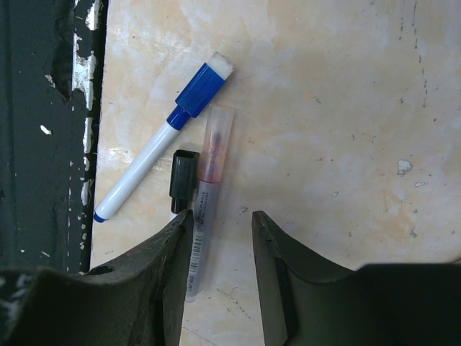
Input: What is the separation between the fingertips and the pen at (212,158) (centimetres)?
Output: Approximately 3.0 centimetres
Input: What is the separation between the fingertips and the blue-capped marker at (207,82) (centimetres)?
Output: Approximately 6.6 centimetres
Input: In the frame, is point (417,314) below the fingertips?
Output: Yes
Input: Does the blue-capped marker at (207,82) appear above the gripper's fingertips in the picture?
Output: Yes
